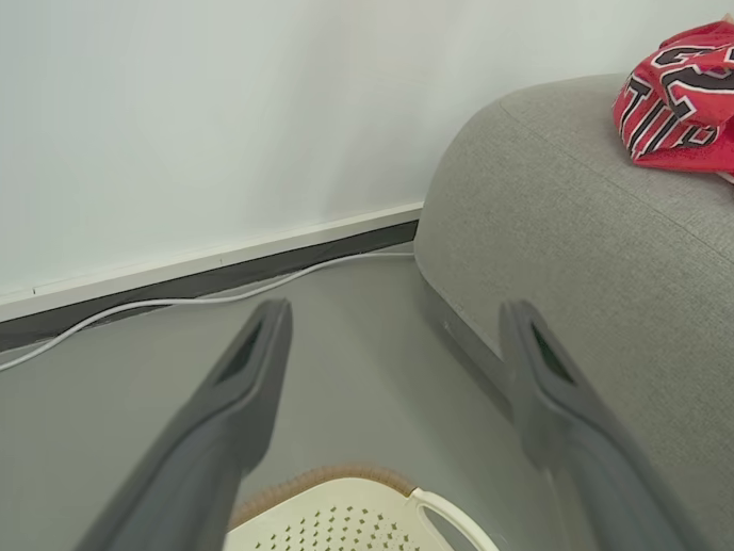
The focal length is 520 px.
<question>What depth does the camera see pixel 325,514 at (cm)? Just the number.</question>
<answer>37.3</answer>
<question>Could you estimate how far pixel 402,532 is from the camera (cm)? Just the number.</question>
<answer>36.8</answer>
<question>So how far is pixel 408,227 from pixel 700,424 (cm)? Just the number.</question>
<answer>47.5</answer>
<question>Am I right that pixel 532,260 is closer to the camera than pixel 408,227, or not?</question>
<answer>Yes</answer>
